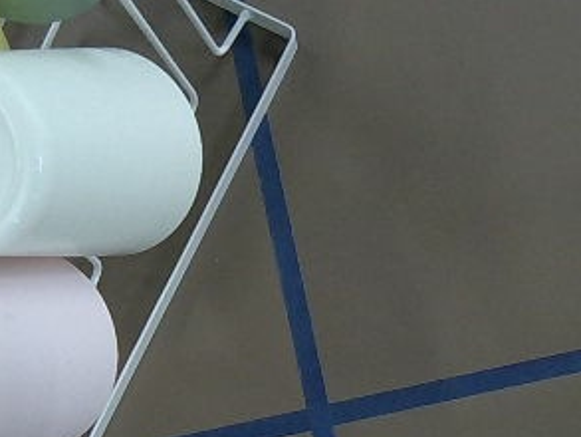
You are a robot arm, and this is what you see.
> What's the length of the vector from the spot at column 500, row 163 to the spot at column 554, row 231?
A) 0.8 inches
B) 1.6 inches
B
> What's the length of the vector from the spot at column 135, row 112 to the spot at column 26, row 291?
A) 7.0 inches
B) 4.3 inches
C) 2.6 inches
C
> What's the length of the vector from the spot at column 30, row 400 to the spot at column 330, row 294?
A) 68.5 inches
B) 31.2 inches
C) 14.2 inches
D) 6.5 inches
D
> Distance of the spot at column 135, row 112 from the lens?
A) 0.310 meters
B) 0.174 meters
A
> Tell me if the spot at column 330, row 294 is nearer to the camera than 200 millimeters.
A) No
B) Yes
A
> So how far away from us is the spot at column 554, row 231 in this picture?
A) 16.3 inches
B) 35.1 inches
A
